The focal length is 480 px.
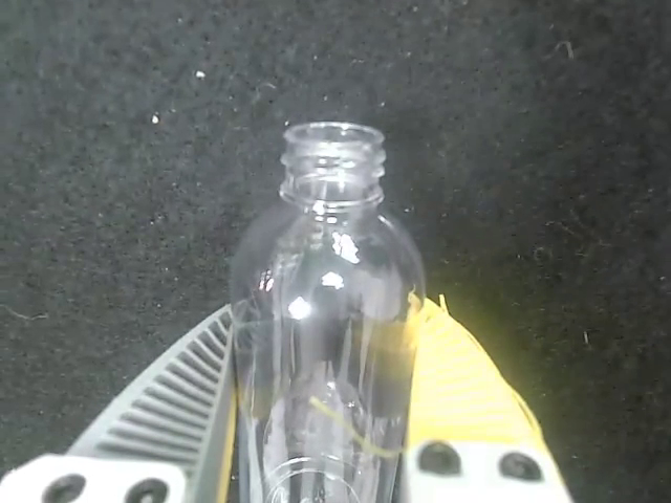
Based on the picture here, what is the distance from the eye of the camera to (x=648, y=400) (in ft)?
0.444

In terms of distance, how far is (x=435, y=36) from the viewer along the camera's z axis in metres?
0.108

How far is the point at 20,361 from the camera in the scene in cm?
14.2

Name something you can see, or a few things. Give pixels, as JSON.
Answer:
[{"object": "clear bottle", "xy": [330, 272]}]

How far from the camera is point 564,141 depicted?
0.375 ft

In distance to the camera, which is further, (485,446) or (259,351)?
(259,351)

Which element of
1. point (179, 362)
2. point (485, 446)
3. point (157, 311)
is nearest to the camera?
point (485, 446)

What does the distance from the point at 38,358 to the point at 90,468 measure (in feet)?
0.279

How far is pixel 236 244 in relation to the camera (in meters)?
0.127

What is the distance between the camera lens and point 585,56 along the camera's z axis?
0.108 metres

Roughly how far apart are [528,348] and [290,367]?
70mm

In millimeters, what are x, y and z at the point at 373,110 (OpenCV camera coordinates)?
(12, -32, 114)

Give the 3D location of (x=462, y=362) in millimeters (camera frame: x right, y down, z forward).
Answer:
(29, 25, 101)

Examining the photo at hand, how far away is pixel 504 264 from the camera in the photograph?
125 mm

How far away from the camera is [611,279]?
12.5 centimetres

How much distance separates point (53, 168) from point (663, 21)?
0.149m

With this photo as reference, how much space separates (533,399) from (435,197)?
2.63 inches
